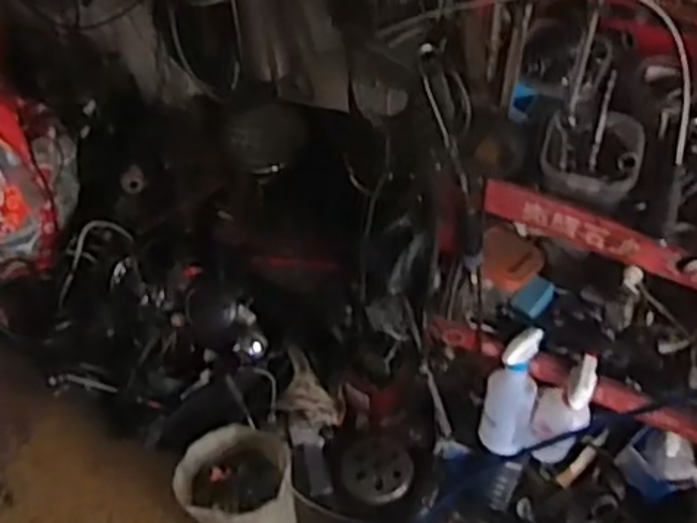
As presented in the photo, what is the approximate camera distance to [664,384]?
119.1cm

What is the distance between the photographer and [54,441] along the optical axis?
5.103 feet

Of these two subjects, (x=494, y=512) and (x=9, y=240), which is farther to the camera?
(x=9, y=240)

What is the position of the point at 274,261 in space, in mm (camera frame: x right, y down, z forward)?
(-143, 1, 1586)

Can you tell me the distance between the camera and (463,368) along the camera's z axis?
4.311ft

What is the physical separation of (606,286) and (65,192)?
1113 millimetres

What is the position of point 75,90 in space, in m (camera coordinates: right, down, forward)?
(-0.586, -0.366, 1.767)

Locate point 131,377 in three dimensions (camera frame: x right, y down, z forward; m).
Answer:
(-0.393, 0.209, 1.473)

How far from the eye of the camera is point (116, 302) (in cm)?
155.6

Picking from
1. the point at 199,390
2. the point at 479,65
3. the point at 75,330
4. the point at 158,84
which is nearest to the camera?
the point at 479,65

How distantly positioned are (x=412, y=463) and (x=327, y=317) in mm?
311

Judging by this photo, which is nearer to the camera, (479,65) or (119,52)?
(479,65)

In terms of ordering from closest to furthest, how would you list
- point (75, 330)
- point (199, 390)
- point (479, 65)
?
point (479, 65), point (199, 390), point (75, 330)

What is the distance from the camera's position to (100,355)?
1.538 meters

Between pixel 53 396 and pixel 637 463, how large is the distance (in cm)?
107.9

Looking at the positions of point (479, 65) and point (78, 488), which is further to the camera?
point (78, 488)

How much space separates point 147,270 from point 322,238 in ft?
1.122

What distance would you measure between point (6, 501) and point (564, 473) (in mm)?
1020

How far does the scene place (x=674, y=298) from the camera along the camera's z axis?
3.989 ft

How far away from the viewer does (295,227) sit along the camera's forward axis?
1.625m

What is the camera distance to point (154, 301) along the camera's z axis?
4.964ft

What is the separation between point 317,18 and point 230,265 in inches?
18.73

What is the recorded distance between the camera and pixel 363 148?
1362 millimetres
